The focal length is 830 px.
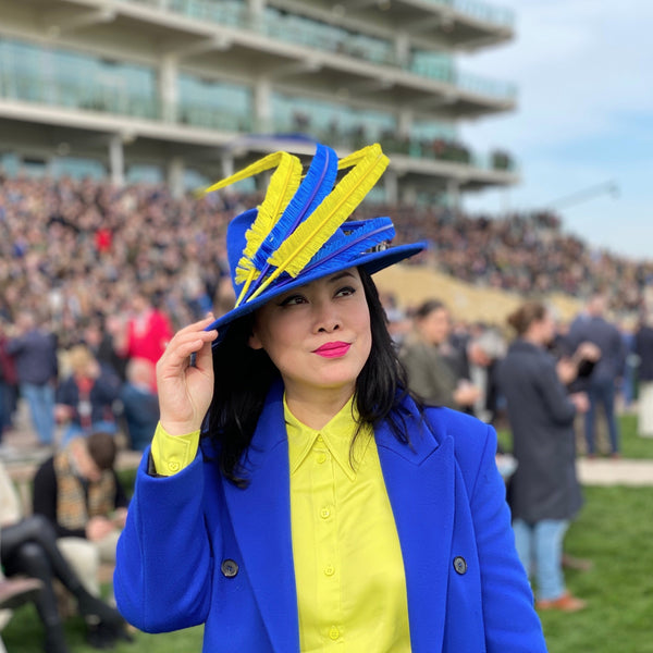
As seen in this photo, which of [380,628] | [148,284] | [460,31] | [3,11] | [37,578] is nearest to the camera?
[380,628]

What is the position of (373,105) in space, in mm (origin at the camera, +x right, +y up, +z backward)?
(2484, 11619, -43438)

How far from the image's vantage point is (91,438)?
17.0 ft

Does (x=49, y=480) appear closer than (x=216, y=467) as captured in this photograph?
No

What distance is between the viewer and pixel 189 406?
5.15 feet

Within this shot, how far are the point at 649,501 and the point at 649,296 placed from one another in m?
26.9

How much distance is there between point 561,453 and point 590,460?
485 cm

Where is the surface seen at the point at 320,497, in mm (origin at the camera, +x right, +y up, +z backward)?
(-12, -344, -1660)

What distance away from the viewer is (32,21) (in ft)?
95.7

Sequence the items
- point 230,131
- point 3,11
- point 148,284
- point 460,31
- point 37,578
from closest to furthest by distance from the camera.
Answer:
1. point 37,578
2. point 148,284
3. point 3,11
4. point 230,131
5. point 460,31

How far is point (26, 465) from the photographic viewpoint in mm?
7109

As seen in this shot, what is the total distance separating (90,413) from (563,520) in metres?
5.15

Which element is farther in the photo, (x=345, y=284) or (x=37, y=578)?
(x=37, y=578)

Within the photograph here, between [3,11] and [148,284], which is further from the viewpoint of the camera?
[3,11]

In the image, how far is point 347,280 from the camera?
1672 millimetres

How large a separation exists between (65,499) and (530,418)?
115 inches

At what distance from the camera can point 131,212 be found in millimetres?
21672

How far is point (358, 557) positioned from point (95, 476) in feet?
13.0

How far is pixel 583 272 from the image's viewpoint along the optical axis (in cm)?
3678

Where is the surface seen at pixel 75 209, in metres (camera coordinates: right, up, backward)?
(-6.01, 2.80, -19.84)

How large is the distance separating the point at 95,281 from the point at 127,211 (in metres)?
6.19

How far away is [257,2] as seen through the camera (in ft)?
119

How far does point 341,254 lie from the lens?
1.60 meters
